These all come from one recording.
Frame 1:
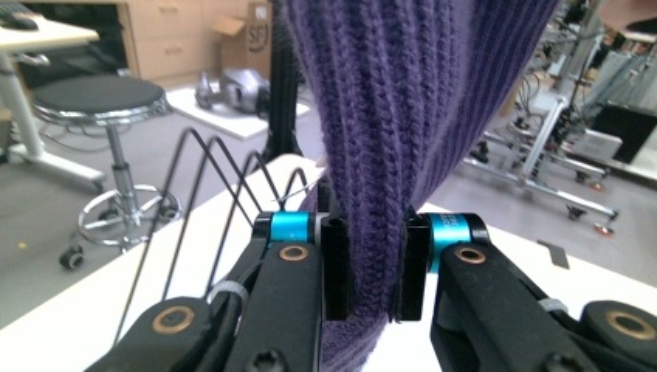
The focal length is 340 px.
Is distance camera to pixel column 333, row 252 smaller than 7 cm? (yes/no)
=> no
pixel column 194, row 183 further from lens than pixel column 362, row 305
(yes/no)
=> yes
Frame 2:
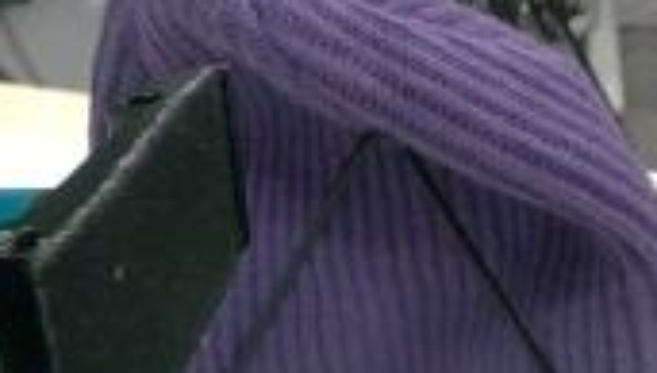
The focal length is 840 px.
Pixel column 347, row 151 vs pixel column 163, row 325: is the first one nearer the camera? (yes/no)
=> no
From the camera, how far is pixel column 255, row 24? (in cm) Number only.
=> 19.4
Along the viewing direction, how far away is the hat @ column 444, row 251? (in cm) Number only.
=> 23.1
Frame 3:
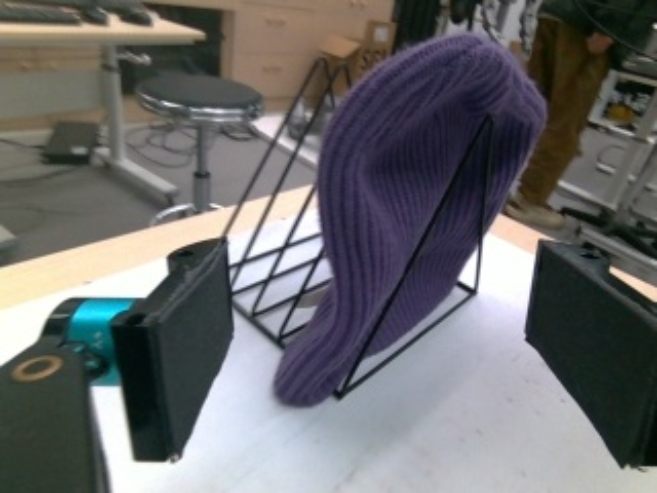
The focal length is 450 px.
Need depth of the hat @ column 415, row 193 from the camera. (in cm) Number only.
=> 26.7
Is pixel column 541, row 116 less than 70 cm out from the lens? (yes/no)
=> yes
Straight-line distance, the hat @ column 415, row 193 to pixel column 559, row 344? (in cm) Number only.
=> 18.3
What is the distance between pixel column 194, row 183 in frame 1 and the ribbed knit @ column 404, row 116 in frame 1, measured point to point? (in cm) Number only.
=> 161.8
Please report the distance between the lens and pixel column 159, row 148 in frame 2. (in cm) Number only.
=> 8.6
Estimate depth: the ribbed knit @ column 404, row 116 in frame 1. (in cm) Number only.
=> 7.6
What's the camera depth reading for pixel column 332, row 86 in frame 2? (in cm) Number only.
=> 18.7
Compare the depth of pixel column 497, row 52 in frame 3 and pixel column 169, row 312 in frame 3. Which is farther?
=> pixel column 497, row 52 in frame 3
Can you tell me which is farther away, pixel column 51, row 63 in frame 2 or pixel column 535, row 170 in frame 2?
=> pixel column 51, row 63 in frame 2
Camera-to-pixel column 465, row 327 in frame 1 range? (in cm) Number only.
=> 6.2
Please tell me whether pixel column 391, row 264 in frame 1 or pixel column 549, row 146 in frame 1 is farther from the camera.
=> pixel column 549, row 146 in frame 1
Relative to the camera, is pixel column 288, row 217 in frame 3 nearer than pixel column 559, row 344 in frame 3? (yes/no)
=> no
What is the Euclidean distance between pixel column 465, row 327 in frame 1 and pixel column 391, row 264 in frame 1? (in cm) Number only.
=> 2.6
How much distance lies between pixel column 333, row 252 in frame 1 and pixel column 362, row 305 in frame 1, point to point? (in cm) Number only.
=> 1.8
